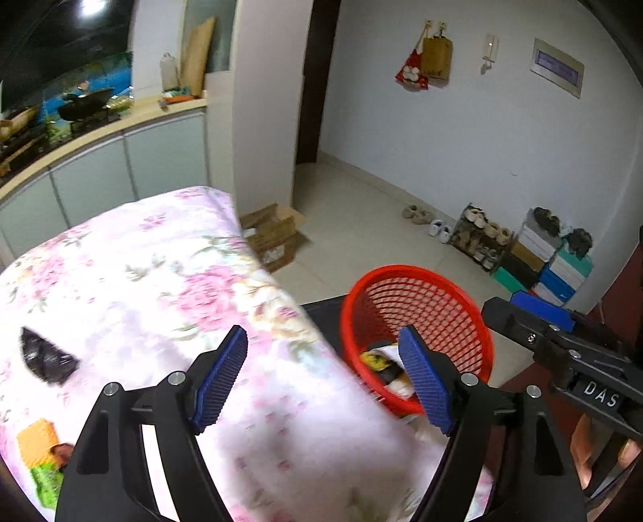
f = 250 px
From the camera's viewpoint, the farther of pixel (x=151, y=162) and pixel (x=306, y=110) is pixel (x=306, y=110).
Pixel (x=463, y=130) is more remote from the camera than pixel (x=230, y=437) by 118 cm.
The distance from the camera to pixel (x=302, y=70) is 78 cm.
Pixel (x=479, y=282) has a depth from the camera of 136 cm.
Pixel (x=472, y=233) sits 145 cm from the camera.
